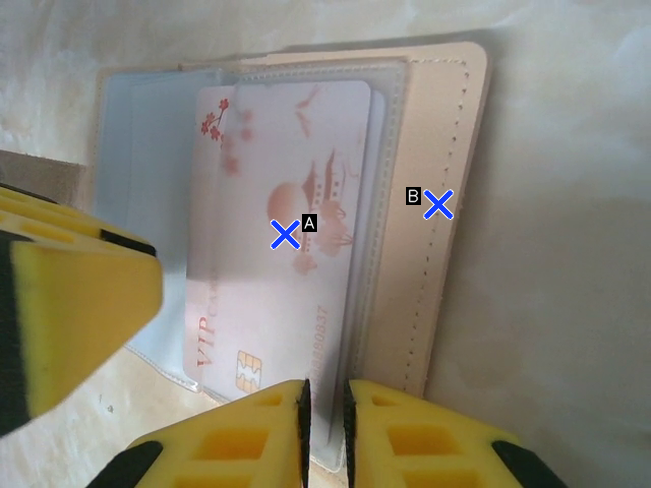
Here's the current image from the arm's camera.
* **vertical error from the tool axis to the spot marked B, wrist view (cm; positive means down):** -4
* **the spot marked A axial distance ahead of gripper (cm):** 2
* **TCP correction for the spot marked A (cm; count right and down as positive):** -1, -3
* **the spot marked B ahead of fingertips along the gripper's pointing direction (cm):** 1
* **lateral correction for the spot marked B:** right
